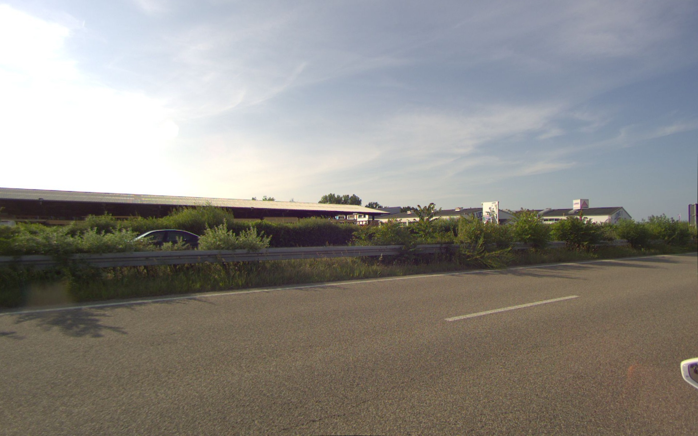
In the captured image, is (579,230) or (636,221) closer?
(579,230)

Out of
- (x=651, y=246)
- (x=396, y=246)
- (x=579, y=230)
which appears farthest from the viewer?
(x=651, y=246)

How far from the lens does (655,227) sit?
22754 millimetres

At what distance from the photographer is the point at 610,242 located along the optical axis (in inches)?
800

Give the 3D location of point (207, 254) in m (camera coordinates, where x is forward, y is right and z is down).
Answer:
(8.80, -3.54, 0.81)

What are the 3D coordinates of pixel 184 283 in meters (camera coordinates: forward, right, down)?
(7.73, -3.60, 1.30)

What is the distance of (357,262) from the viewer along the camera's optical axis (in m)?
10.8

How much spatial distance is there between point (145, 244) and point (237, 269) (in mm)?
2200

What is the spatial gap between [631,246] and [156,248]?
23.9 metres

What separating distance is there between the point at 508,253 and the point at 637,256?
25.2 ft

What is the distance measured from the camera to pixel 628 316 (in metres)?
5.93

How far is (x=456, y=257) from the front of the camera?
1266 centimetres

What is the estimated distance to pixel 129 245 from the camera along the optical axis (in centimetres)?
817

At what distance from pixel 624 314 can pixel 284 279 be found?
22.3 feet

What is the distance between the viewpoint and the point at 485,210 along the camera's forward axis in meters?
66.2

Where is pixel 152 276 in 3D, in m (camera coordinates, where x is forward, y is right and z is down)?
(7.80, -4.34, 1.18)

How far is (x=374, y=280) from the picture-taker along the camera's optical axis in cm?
885

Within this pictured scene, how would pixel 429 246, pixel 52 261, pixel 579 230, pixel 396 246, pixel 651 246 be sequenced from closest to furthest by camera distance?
pixel 52 261 < pixel 396 246 < pixel 429 246 < pixel 579 230 < pixel 651 246

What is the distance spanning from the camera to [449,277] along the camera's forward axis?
9.58m

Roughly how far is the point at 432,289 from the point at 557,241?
41.2ft

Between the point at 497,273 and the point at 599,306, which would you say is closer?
the point at 599,306

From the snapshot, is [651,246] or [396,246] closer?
[396,246]

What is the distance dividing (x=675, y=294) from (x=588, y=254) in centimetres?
985
